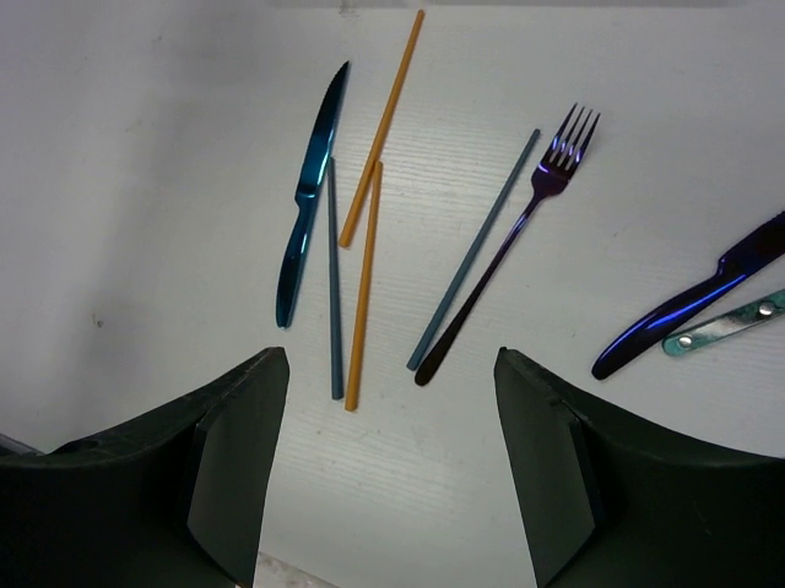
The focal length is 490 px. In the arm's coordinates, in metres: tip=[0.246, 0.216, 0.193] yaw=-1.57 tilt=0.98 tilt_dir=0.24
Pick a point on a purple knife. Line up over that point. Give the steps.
Purple knife: pixel (699, 308)
Going straight down, the gripper lands at: (486, 344)
Offset right in the image ≈ 0.128 m
Offset up in the image ≈ 0.022 m
Image right, in the arm's axes = (cos(yaw), sin(yaw)) = (cos(-1.57), sin(-1.57)) = (0.001, -1.000)
Image up, in the arm's axes = (-sin(yaw), cos(yaw)) = (1.000, 0.001)
Move = offset right × image right + offset up × image up = 0.128 × (0.001, -1.000) + 0.022 × (1.000, 0.001) = (0.022, -0.128) m
Goal = tip + move = (0.246, 0.216) + (0.022, -0.128) = (0.268, 0.088) m
Distance to move = √(0.022² + (-0.128)²) = 0.130 m
Lined up already (within 0.02 m)? 0.130 ≥ 0.02, so no
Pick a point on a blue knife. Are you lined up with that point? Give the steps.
Blue knife: pixel (308, 202)
Going straight down, the gripper lands at: (486, 344)
Offset right in the image ≈ -0.136 m
Offset up in the image ≈ 0.111 m
Image right, in the arm's axes = (cos(yaw), sin(yaw)) = (cos(-1.57), sin(-1.57)) = (0.001, -1.000)
Image up, in the arm's axes = (-sin(yaw), cos(yaw)) = (1.000, 0.001)
Move = offset right × image right + offset up × image up = -0.136 × (0.001, -1.000) + 0.111 × (1.000, 0.001) = (0.111, 0.136) m
Goal = tip + move = (0.246, 0.216) + (0.111, 0.136) = (0.357, 0.352) m
Distance to move = √(0.111² + 0.136²) = 0.176 m
Lined up (within 0.02 m)? 0.176 ≥ 0.02, so no
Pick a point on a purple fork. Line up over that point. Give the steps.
Purple fork: pixel (546, 178)
Going straight down, the gripper lands at: (486, 344)
Offset right in the image ≈ 0.043 m
Offset up in the image ≈ 0.111 m
Image right, in the arm's axes = (cos(yaw), sin(yaw)) = (cos(-1.57), sin(-1.57)) = (0.001, -1.000)
Image up, in the arm's axes = (-sin(yaw), cos(yaw)) = (1.000, 0.001)
Move = offset right × image right + offset up × image up = 0.043 × (0.001, -1.000) + 0.111 × (1.000, 0.001) = (0.111, -0.043) m
Goal = tip + move = (0.246, 0.216) + (0.111, -0.043) = (0.357, 0.173) m
Distance to move = √(0.111² + (-0.043)²) = 0.119 m
Lined up already (within 0.02 m)? 0.119 ≥ 0.02, so no
